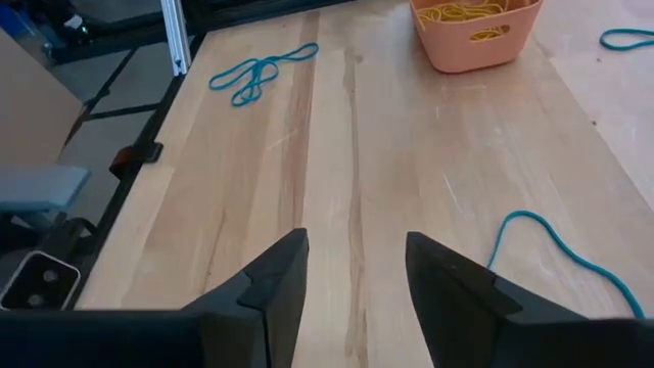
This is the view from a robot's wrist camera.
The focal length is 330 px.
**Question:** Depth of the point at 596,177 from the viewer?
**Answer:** 23.3 cm

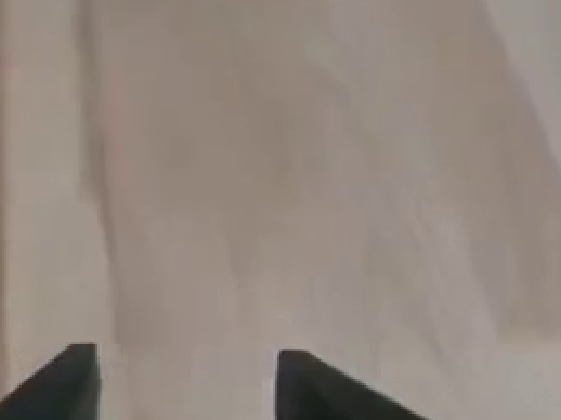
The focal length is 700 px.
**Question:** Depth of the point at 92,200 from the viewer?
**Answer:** 29.8 cm

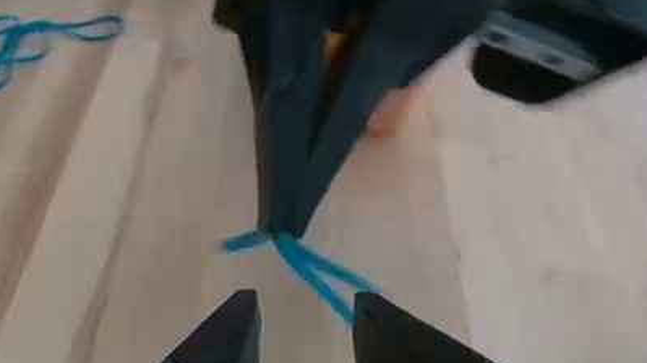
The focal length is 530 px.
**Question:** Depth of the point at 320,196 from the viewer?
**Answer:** 14.3 cm

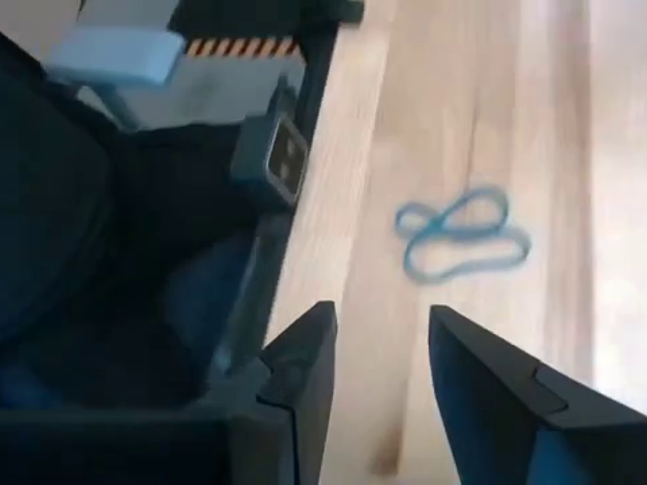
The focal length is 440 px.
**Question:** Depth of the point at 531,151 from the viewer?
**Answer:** 27.0 cm

